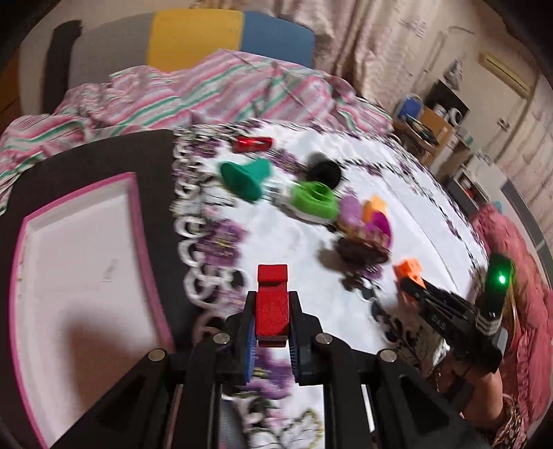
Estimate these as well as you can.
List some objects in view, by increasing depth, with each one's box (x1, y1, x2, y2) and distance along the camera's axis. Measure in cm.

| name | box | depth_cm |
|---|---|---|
| floral tablecloth | [172, 121, 487, 449] | 22.4 |
| green plastic toy | [220, 158, 271, 202] | 24.9 |
| green plastic toy | [288, 181, 339, 224] | 25.2 |
| black round object | [306, 159, 342, 190] | 30.1 |
| red plastic lighter | [233, 136, 273, 153] | 32.0 |
| striped blanket | [0, 50, 392, 214] | 51.7 |

